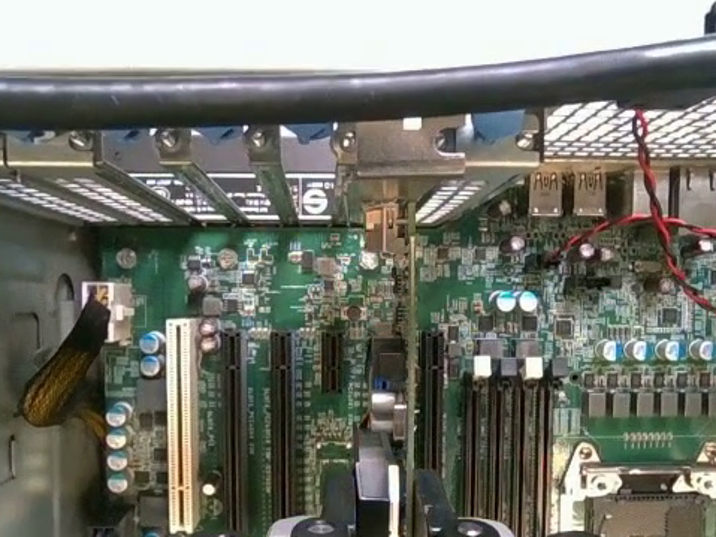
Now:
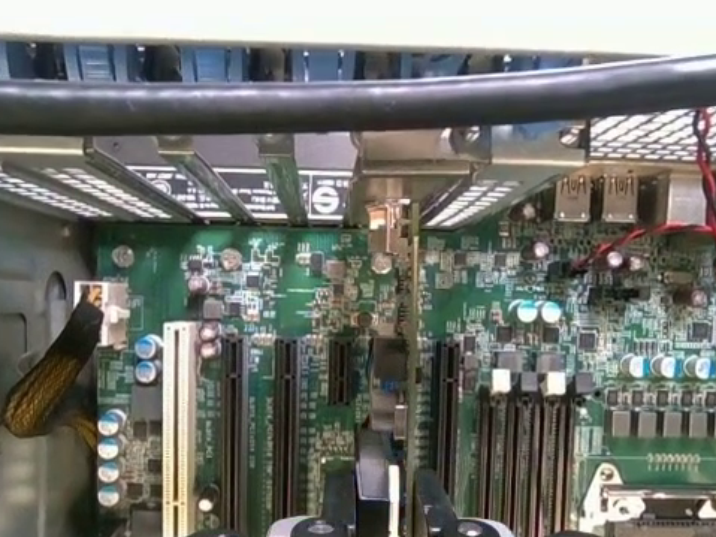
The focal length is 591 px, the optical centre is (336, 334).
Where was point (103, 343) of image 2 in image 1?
[110, 339]
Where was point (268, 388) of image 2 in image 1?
[265, 379]
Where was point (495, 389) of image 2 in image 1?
[477, 375]
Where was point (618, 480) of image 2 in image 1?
[595, 458]
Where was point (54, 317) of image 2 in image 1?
[64, 316]
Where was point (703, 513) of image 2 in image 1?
[676, 487]
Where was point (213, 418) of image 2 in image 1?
[214, 408]
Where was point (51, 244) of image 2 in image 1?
[60, 248]
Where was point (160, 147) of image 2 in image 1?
[161, 158]
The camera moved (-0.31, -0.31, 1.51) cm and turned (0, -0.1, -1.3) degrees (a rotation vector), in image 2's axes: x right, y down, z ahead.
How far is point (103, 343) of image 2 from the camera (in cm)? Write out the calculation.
Same point in image 1: (110, 339)
Lens distortion: small
With the camera's turn undone = (110, 339) rotated by (0, 0.1, 1.3) degrees = (111, 334)
Shift in y = 334 - 343 = -9 px, too small to triangulate
Depth: about 20.9 cm
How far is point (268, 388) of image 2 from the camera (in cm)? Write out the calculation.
Same point in image 1: (265, 379)
Lens distortion: small
With the camera's turn undone = (265, 379) rotated by (0, 0.1, 1.3) degrees = (265, 377)
Shift in y = 377 - 388 = -11 px
Pixels from centre = 377 - 334 = 43 px
Depth = (focal length * move down - pixels from centre * move ahead) / shift = (591 * (-0.31) - 43 * 1.51) / (-11) = (-183.21 - 64.93) / (-11) = -248.14 / (-11) = 22.6 cm
